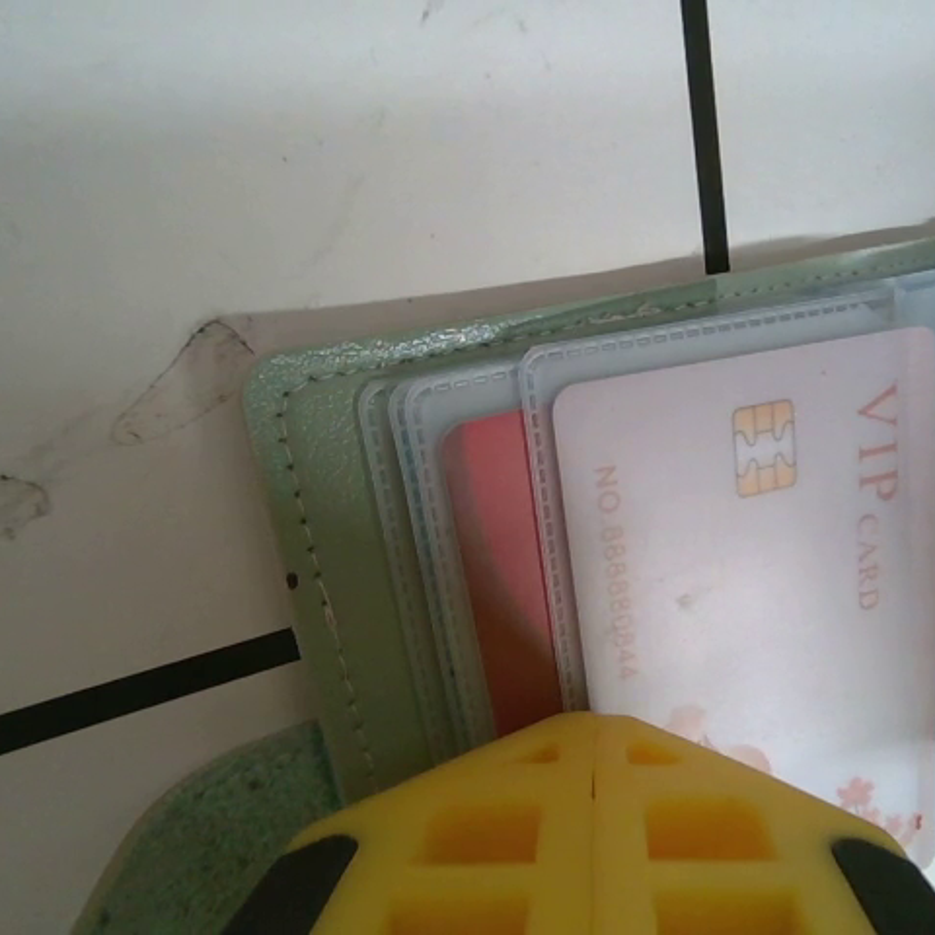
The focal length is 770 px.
**Sliding the pale card at (762, 585) straight sideways in the image until it meets the red card at (497, 546), which direction would it travel: right or left?**
Left.

**For someone facing the lens head-on, which arm, right or left, would have to reach across their body to touch the card holder at (322, 486)?**
Left.

**Would the claim 'the pale card at (762, 585) sits to the left of the red card at (497, 546) from the camera's view' be a mistake?**
Yes.

